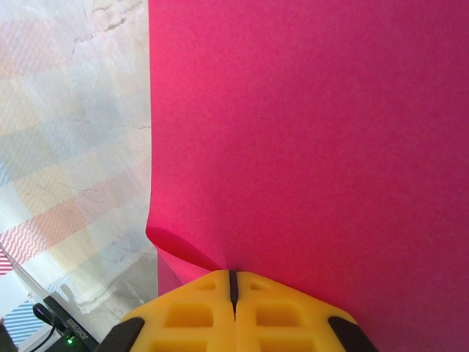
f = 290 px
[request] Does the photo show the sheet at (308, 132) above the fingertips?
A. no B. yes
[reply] B
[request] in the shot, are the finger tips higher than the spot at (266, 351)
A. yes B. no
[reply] A
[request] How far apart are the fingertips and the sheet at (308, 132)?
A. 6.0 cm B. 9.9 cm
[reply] A
